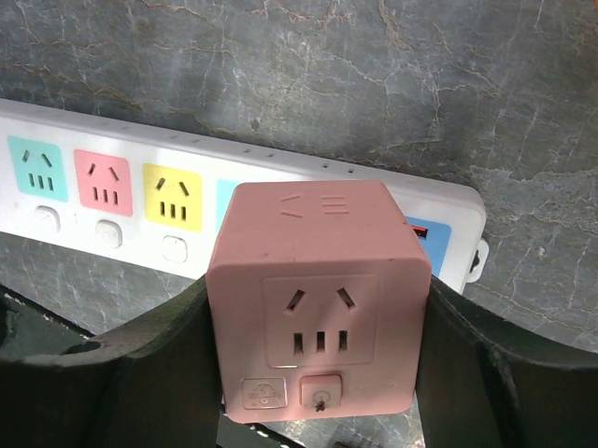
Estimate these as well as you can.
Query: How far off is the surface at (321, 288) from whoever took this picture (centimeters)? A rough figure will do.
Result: 10
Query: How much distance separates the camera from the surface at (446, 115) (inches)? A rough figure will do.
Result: 8
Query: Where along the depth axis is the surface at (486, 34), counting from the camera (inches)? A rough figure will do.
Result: 7
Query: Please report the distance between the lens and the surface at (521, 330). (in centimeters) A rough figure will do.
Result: 8
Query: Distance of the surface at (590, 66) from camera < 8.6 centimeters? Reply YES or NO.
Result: NO
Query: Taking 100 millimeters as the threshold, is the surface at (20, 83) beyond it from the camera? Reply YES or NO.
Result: YES
